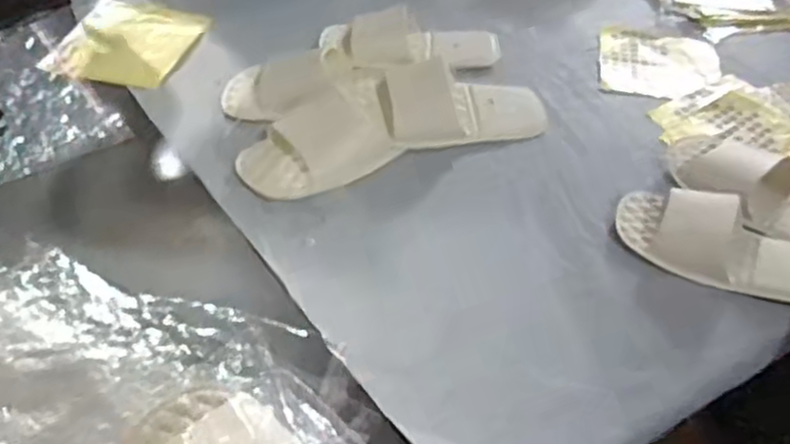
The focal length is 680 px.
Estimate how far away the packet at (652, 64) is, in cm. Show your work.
Opposite edges: (597, 60), (722, 74)
True size ≈ 17.7 cm
Size in pixels = √((722 - 597)² + (74 - 60)²) = 126 px
Depth = focal length · true size / size in pixels = 680 · 17.7 / 126 = 95.5 cm
